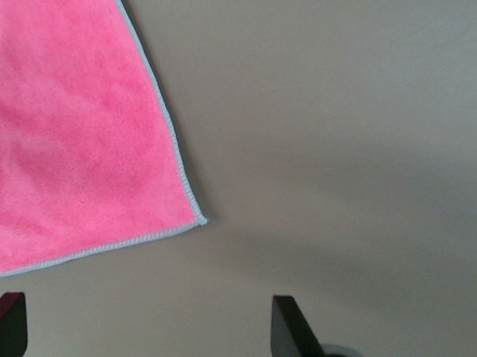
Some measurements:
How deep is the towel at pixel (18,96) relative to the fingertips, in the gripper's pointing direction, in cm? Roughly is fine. 20 cm
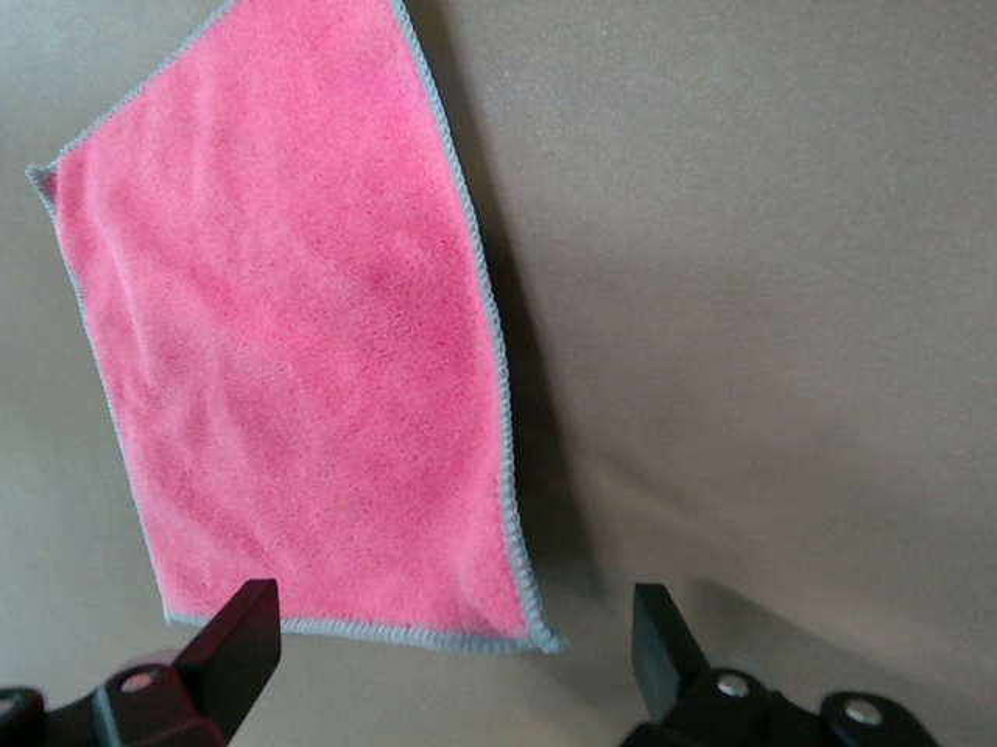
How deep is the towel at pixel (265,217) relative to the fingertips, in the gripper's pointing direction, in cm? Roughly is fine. 7 cm
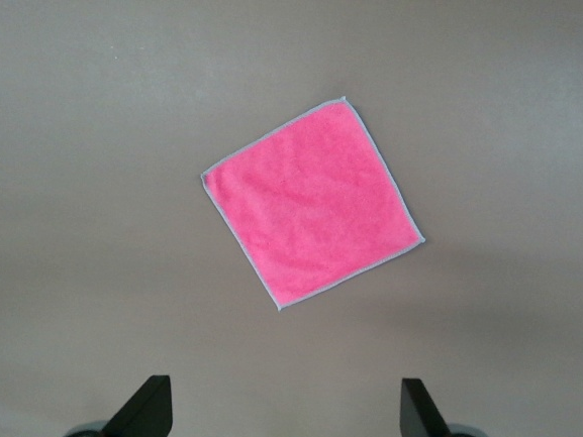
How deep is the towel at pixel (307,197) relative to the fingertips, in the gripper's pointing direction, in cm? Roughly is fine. 41 cm
